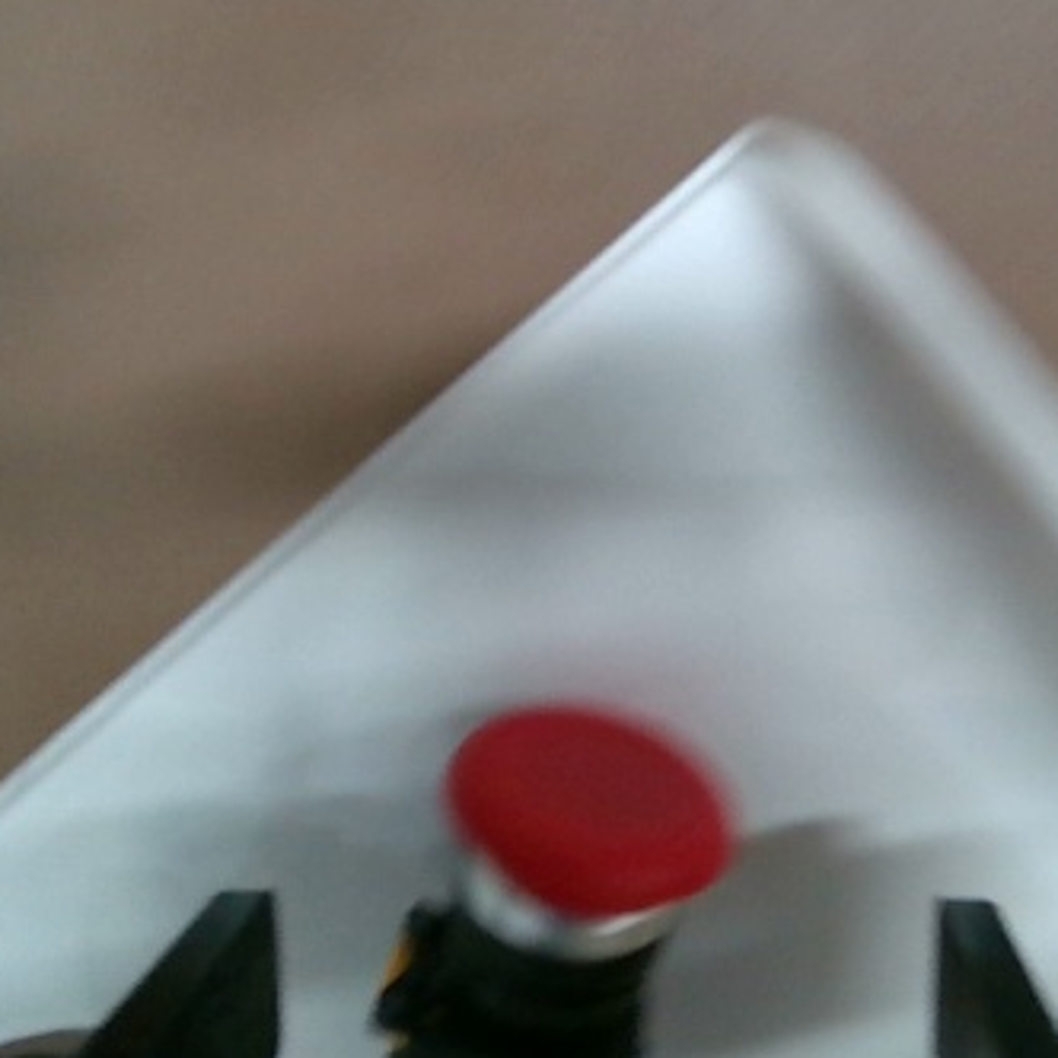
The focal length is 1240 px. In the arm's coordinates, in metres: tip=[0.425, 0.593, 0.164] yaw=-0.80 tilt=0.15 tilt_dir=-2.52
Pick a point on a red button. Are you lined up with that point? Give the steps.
Red button: pixel (591, 823)
Going straight down, the gripper lands at: (653, 651)
Error right in the image ≈ -0.007 m
Error up in the image ≈ -0.006 m
Image right, in the arm's axes = (cos(yaw), sin(yaw)) = (cos(-0.80), sin(-0.80)) = (0.697, -0.717)
Image up, in the arm's axes = (-sin(yaw), cos(yaw)) = (0.717, 0.697)
Move = error right · image right + error up · image up = -0.007 · (0.697, -0.717) + (-0.006) · (0.717, 0.697) = (-0.009, 0.001) m
Target = tip + move = (0.425, 0.593) + (-0.009, 0.001) = (0.416, 0.594) m
Length of the move = √((-0.009)² + 0.001²) = 0.009 m
Lined up (within 0.02 m)? 0.009 < 0.02, so yes
